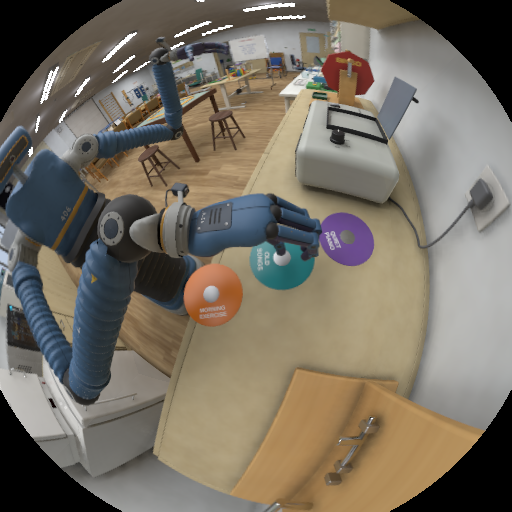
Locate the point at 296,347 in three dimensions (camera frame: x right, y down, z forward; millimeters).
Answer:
(66, 148, 250)

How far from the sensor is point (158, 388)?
733mm

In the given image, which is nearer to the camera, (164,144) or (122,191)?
(122,191)

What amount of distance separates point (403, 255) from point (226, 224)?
1.157 feet

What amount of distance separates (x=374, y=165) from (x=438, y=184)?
0.20 metres

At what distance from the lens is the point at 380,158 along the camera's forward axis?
0.24 meters

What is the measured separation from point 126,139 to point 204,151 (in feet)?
5.63

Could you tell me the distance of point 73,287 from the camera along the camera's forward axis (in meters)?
1.32

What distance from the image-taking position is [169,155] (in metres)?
2.15

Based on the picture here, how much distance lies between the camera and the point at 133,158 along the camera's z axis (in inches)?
100.02

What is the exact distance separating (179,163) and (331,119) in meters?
2.24

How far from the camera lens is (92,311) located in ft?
0.47

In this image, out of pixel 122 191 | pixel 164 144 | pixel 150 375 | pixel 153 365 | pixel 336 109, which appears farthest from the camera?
pixel 164 144

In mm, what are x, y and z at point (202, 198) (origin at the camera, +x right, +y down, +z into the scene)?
(-522, -561, 1580)

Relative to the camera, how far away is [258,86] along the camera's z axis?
130.15 inches

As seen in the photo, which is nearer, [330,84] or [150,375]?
[330,84]

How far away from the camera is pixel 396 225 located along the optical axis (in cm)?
29.8

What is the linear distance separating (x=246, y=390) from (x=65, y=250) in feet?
2.59

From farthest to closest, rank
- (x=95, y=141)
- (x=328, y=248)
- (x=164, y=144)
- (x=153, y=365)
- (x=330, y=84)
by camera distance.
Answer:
(x=164, y=144), (x=153, y=365), (x=330, y=84), (x=95, y=141), (x=328, y=248)

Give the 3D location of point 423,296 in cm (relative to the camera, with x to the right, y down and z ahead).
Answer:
(34.0, 8.2, 22.9)

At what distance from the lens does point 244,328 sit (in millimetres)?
276

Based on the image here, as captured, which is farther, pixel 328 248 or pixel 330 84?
pixel 330 84

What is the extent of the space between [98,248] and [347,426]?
426 mm
